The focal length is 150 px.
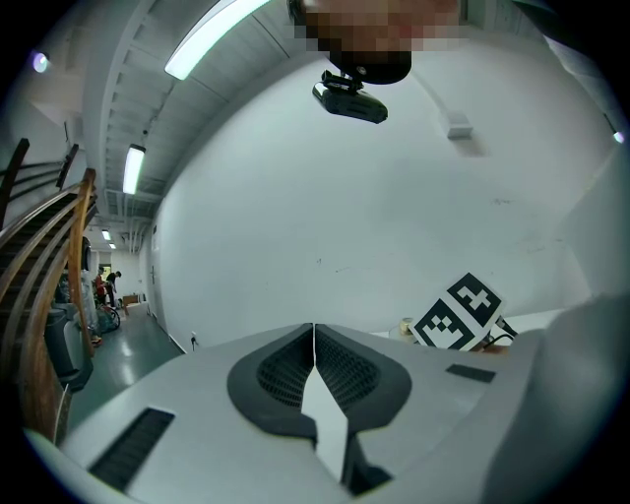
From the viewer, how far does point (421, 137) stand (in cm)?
33.9

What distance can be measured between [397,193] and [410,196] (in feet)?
0.131

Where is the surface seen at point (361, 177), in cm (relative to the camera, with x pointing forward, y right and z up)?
(42.8, 14.3, 23.1)

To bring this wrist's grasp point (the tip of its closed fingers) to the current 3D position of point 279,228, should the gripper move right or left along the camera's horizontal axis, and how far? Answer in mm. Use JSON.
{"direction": "left", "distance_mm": 154}

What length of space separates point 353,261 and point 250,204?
0.540 metres

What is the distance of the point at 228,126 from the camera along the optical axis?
853 mm

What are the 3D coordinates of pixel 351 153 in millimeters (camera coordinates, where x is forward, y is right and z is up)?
(443, 121, 333)

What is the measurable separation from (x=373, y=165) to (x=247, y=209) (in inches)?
22.42

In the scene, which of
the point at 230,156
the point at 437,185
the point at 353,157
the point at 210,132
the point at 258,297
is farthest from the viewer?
the point at 210,132

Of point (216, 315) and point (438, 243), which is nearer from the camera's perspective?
point (438, 243)

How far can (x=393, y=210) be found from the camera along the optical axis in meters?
0.386

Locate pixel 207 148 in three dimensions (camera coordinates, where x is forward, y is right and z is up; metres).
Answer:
(0.987, -0.970, 0.919)

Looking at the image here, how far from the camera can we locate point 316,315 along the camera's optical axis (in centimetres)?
48.0

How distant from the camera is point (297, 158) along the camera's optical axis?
0.541 metres

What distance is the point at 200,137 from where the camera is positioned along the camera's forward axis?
3.733 ft

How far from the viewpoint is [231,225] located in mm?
714

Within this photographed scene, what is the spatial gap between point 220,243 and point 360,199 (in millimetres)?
759

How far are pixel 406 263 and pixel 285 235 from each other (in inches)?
16.22

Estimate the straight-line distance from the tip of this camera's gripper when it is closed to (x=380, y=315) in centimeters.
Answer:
35.5

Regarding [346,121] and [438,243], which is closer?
[438,243]

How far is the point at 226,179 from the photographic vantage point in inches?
30.38

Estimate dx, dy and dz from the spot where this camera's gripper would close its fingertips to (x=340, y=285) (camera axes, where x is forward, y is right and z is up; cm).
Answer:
(33.9, 6.6, -5.4)

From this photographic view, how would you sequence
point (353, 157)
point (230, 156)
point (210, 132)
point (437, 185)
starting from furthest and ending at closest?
point (210, 132)
point (230, 156)
point (353, 157)
point (437, 185)

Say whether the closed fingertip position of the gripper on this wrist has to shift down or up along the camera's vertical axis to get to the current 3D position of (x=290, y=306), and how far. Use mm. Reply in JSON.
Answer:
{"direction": "down", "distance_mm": 153}

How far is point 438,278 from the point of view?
0.324m

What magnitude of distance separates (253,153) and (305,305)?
2.599 feet

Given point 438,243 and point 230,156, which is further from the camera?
point 230,156
